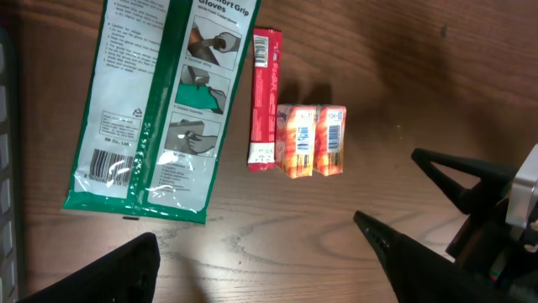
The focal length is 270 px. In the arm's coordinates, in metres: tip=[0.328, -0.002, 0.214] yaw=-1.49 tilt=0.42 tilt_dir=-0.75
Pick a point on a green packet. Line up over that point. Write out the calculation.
Green packet: at (172, 42)
Where the gripper would land: (208, 149)
Gap right in the image ≈ -0.031 m
Gap up in the image ≈ 0.106 m
Image right, in the arm's axes = (cos(yaw), sin(yaw)) = (cos(-1.49), sin(-1.49)) = (0.081, -0.997)
Image up, in the arm's axes = (-sin(yaw), cos(yaw)) = (0.997, 0.081)
Move = gap right · image right + gap up · image up = -0.031 · (0.081, -0.997) + 0.106 · (0.997, 0.081) = (0.103, 0.039) m
Goal = tip + move = (0.328, -0.002) + (0.103, 0.039) = (0.431, 0.037) m
Distance to move = √(0.103² + 0.039²) = 0.110 m
Already lined up (within 0.02 m)? 0.110 ≥ 0.02, so no
